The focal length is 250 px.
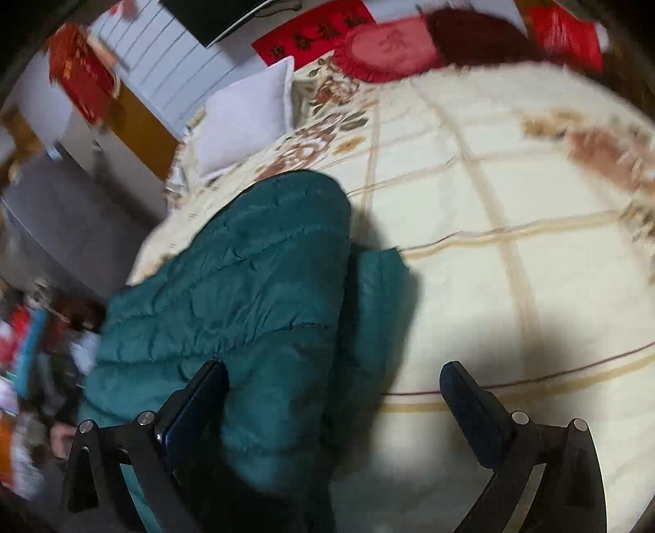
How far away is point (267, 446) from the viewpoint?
0.076 m

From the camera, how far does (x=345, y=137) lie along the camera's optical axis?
0.352 metres

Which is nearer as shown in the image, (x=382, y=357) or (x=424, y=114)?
(x=382, y=357)

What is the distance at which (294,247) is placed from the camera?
0.130 m

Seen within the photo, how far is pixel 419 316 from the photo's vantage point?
135 mm

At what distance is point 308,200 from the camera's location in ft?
0.506

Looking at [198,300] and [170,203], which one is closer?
[198,300]

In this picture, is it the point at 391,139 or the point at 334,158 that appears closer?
the point at 391,139

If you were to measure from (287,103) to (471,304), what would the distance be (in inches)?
31.44

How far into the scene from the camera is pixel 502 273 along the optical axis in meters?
0.120

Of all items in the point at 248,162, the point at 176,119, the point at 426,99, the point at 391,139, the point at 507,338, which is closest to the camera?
the point at 507,338

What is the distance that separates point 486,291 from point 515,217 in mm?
64

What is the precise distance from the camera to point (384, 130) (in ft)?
0.986

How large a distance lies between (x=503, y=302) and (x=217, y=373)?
143mm

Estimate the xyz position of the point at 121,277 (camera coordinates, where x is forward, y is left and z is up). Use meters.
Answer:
(1.091, 1.202, 0.077)

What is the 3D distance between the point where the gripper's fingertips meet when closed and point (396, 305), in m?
0.045

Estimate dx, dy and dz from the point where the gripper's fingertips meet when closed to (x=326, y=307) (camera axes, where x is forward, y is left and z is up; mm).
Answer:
(-18, 3, 29)

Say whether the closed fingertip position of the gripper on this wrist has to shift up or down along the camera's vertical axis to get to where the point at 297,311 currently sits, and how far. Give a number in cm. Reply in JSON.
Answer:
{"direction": "up", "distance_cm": 2.8}

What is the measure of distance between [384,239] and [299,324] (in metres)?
0.106

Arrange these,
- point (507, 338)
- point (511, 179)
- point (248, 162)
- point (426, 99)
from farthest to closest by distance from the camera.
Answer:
point (248, 162) → point (426, 99) → point (511, 179) → point (507, 338)

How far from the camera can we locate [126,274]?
44.32 inches

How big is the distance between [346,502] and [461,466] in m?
0.060

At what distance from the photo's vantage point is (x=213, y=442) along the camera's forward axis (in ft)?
0.260

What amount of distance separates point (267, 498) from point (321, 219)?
0.458 ft

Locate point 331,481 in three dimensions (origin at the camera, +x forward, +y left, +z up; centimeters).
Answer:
(10.5, -0.1, -10.0)

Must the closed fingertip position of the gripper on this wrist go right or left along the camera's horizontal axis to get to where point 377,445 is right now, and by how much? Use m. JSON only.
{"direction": "right", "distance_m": 0.023}

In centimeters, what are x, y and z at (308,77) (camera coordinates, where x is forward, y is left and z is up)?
(69.5, 8.0, 79.8)
